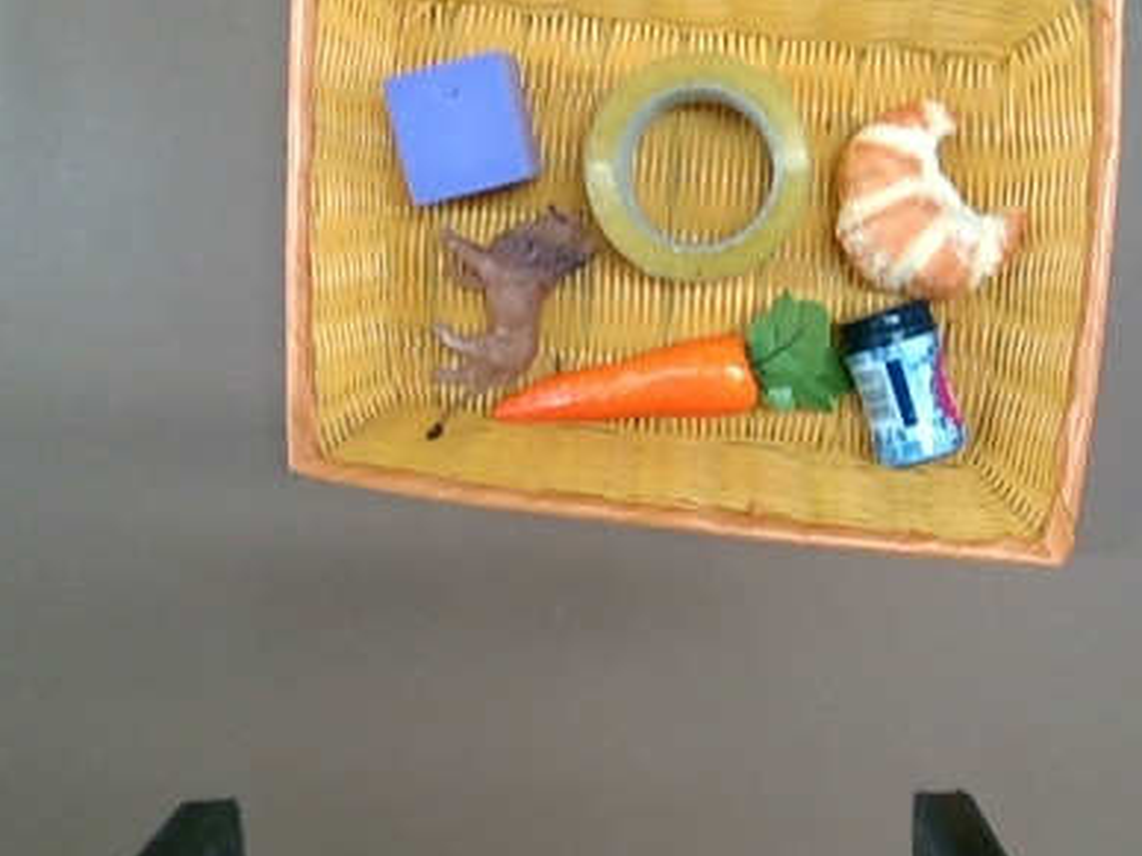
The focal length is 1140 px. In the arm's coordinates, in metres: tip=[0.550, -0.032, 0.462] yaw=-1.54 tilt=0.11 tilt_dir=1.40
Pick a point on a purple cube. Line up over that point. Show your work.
Purple cube: pixel (457, 113)
Where the gripper would land: (723, 428)
Gap right in the image ≈ -0.124 m
Gap up in the image ≈ 0.163 m
Image right, in the arm's axes = (cos(yaw), sin(yaw)) = (cos(-1.54), sin(-1.54)) = (0.031, -1.000)
Image up, in the arm's axes = (-sin(yaw), cos(yaw)) = (1.000, 0.031)
Move = gap right × image right + gap up × image up = -0.124 × (0.031, -1.000) + 0.163 × (1.000, 0.031) = (0.159, 0.129) m
Goal = tip + move = (0.550, -0.032) + (0.159, 0.129) = (0.709, 0.097) m
Distance to move = √(0.159² + 0.129²) = 0.205 m
Lined up before moving (within 0.02 m)? 0.205 ≥ 0.02, so no
